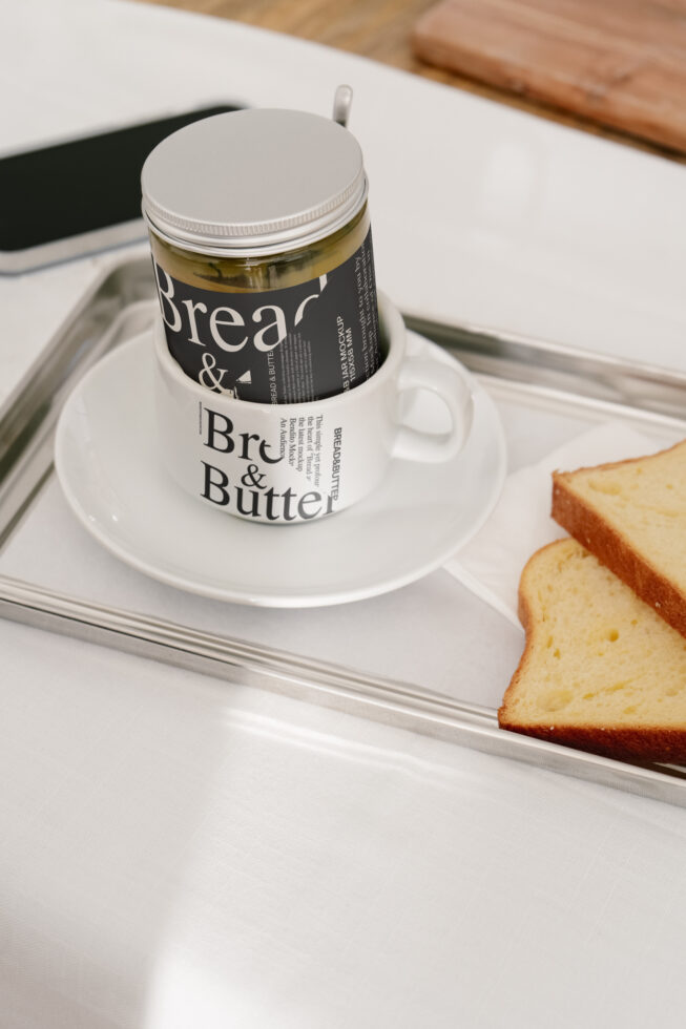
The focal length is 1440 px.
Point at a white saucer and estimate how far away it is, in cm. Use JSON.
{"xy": [260, 550], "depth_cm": 49.6}
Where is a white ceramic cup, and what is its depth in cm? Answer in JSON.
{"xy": [302, 436], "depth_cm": 47.3}
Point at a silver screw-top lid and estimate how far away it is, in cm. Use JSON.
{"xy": [253, 183], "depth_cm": 43.8}
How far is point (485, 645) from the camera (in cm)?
49.4
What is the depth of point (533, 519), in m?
0.53
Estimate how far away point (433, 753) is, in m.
0.46
